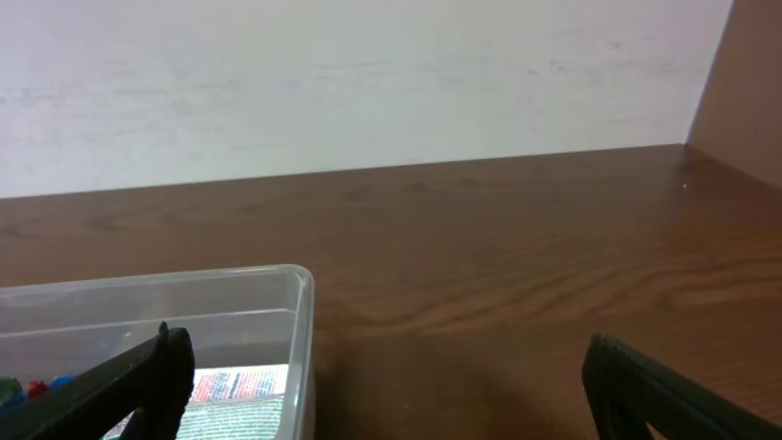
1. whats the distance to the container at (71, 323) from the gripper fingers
Around 29.6 centimetres, I'd say.
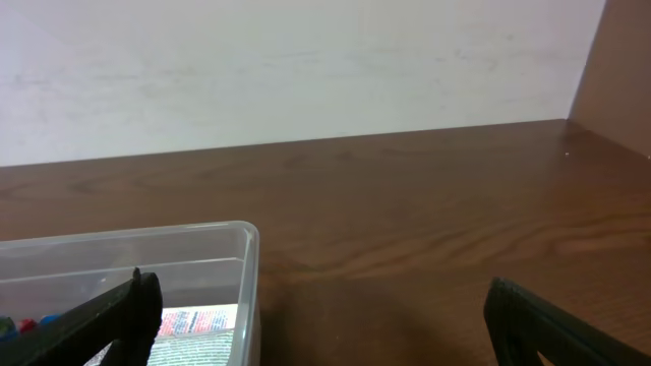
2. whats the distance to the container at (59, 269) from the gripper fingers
Around 29.5 centimetres, I'd say.
